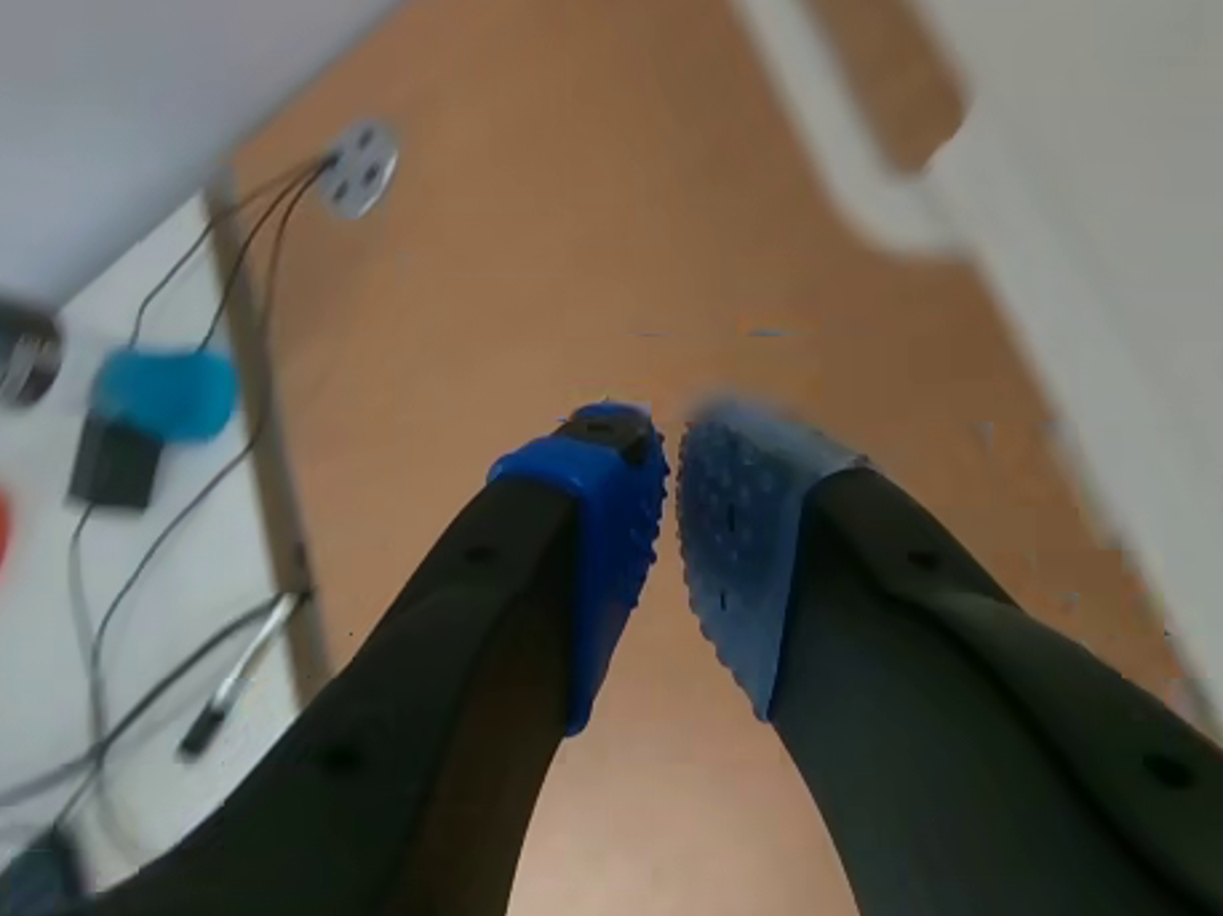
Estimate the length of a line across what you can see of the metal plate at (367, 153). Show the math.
Physical size ≈ 6.9 cm
Edges: (340, 213), (377, 122)
Size in the image = √((377 − 340)² + (213 − 122)²) = 98 px
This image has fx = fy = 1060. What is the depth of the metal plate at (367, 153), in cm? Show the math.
Distance = focal length × physical size ÷ size in the image = 1060 × 6.9 ÷ 98 = 74.6 cm
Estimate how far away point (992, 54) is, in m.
0.280
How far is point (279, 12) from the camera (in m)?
0.736
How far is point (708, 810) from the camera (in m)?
0.506
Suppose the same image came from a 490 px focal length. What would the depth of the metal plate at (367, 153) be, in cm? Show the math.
Distance = focal length × physical size ÷ size in the image = 490 × 6.9 ÷ 98 = 34.5 cm
